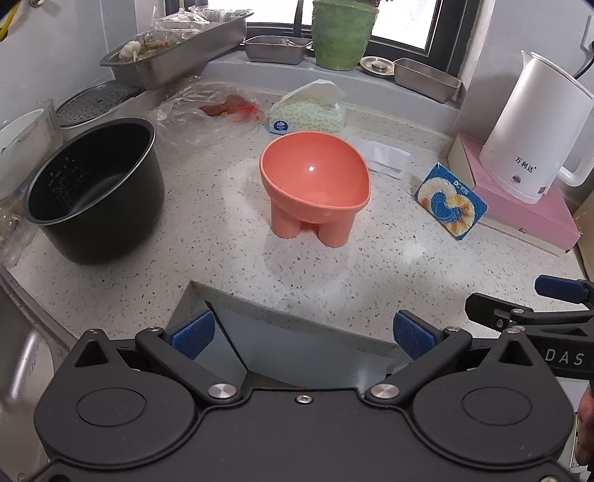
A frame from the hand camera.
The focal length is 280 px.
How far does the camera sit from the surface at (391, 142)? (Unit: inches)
Maybe 19.2 inches.
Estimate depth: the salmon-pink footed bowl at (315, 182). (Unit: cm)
About 33.6 centimeters.
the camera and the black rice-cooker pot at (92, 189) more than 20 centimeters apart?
yes
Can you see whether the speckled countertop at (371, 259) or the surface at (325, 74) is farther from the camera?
That would be the surface at (325, 74).
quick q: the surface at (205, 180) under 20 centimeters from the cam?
no
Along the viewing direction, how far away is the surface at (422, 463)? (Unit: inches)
It's 1.4 inches away.
